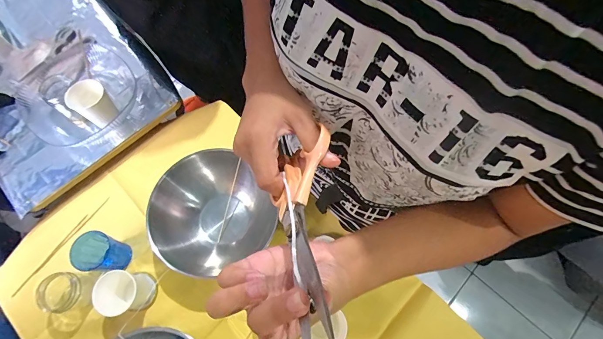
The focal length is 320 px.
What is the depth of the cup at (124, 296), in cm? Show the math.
Endpoints: (91, 293), (156, 293)
Actual span ≈ 12.0 cm
Apparent span = 156 − 91 = 65 px
Distance = focal length × actual span ÷ apparent span = 320 × 12.0 ÷ 65 = 59.1 cm
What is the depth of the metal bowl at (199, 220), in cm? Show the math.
Endpoints: (158, 257), (268, 193)
Actual span ≈ 25.4 cm
Apparent span = √((268 − 158)² + (257 − 193)²) = 127 px
Distance = focal length × actual span ÷ apparent span = 320 × 25.4 ÷ 127 = 64.0 cm
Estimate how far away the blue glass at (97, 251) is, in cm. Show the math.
Endpoints: (69, 251), (132, 249)
Actual span ≈ 12.0 cm
Apparent span = √((132 − 69)² + (251 − 249)²) = 63 px
Distance = focal length × actual span ÷ apparent span = 320 × 12.0 ÷ 63 = 61.0 cm
